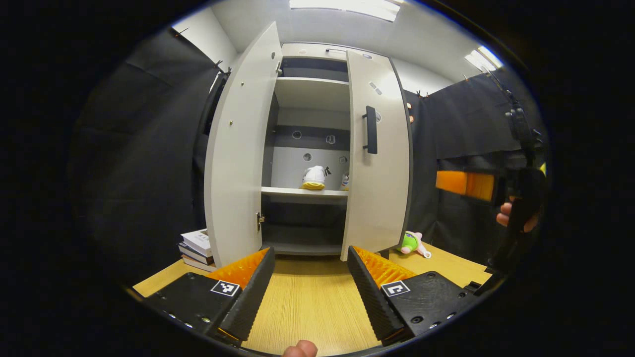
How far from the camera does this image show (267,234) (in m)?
0.508

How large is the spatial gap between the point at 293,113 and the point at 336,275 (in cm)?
79.7

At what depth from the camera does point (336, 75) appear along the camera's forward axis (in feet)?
1.949

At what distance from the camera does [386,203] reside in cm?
37.8

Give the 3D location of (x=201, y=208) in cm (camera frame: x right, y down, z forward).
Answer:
(-68.7, 19.4, 75.3)

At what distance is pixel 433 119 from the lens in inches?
36.25

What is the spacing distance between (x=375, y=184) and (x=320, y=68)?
62.8cm

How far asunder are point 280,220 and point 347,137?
53.8 cm

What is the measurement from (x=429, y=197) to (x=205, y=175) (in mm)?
1318

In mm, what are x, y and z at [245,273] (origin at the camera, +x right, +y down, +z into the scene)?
(-52, 78, 89)

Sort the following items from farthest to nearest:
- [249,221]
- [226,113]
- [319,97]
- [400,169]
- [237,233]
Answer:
[319,97] > [400,169] > [249,221] > [237,233] > [226,113]

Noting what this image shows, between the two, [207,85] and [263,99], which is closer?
[263,99]

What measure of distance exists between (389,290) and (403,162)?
1.456 ft

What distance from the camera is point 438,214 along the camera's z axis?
3.248 ft

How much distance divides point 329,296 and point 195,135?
106.6 cm

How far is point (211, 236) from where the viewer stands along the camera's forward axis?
18.5cm

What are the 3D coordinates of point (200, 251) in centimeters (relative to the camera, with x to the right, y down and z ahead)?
(-39.5, 27.5, 37.9)

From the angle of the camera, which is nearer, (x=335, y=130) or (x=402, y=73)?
(x=335, y=130)

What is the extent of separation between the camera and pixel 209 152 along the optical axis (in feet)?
0.593

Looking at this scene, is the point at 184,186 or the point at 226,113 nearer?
the point at 226,113

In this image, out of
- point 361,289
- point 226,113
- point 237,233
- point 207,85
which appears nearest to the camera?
point 361,289

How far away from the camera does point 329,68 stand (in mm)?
541

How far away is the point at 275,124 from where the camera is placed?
24.95 inches
